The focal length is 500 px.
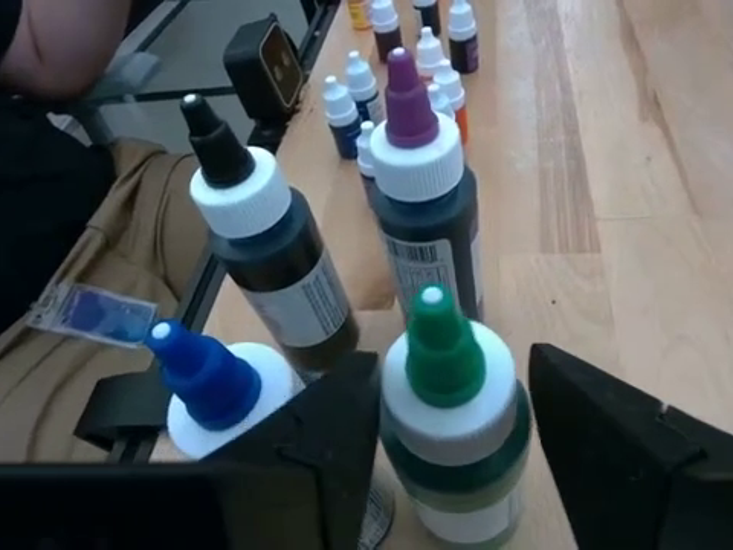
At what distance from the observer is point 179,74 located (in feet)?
7.910

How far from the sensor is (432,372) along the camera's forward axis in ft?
0.296

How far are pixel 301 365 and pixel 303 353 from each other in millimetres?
11

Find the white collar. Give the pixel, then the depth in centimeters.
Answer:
[403,436], 9.9 centimeters

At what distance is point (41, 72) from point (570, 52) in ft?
2.417

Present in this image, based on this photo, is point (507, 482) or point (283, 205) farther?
point (283, 205)

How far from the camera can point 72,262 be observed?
596 millimetres

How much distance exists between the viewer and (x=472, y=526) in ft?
0.414

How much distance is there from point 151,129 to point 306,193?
2.076m

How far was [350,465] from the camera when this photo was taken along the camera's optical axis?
74 mm

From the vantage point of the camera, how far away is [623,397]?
0.074 m

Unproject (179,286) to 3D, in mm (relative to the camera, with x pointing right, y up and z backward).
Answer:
(-233, -15, -643)

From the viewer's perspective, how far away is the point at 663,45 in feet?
1.005

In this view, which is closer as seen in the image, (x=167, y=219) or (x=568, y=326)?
(x=568, y=326)

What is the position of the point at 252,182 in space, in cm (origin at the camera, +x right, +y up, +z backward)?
(-3.3, 2.7, -14.7)

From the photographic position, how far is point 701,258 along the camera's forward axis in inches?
7.99

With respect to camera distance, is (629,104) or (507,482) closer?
(507,482)

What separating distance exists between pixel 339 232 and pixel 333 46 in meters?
0.209
